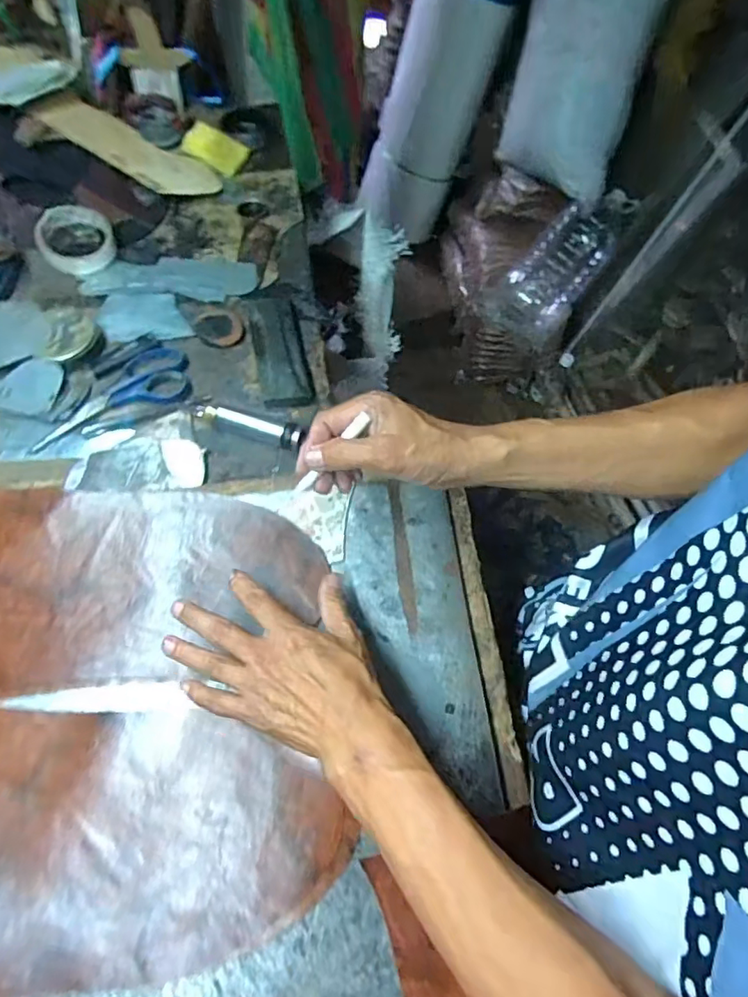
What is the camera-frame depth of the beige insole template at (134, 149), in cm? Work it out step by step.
Edge pixels: (39, 103), (211, 195)
Physical size across the line of sight ≈ 26.8 cm
Size in the image = √((211 - 39)² + (195 - 103)²) = 195 px
Focal length ≈ 550 px
Depth = focal length · physical size / size in the image = 550 · 26.8 / 195 = 75.6 cm
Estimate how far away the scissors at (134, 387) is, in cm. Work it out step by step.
Edge pixels: (33, 446), (192, 390)
Physical size across the line of sight ≈ 17.9 cm
Size in the image = √((192 - 33)² + (446 - 390)²) = 169 px
Depth = focal length · physical size / size in the image = 550 · 17.9 / 169 = 58.3 cm
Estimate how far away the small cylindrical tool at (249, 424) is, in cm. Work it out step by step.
Edge pixels: (192, 412), (304, 440)
Physical size across the line of sight ≈ 11.7 cm
Size in the image = √((304 - 192)² + (440 - 412)²) = 115 px
Depth = focal length · physical size / size in the image = 550 · 11.7 / 115 = 56.0 cm
